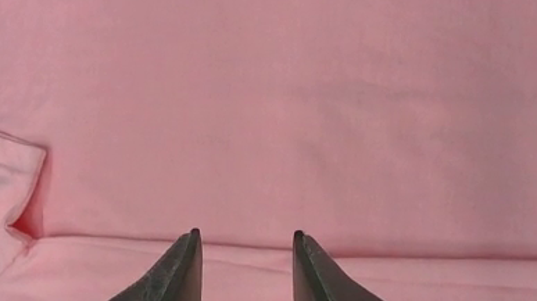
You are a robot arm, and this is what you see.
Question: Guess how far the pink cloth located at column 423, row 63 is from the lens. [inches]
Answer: 9.7 inches

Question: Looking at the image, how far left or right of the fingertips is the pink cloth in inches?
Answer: 3.2 inches right

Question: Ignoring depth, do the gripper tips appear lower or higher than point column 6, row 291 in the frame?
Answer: higher

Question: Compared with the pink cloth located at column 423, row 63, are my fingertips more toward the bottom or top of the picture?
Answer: bottom

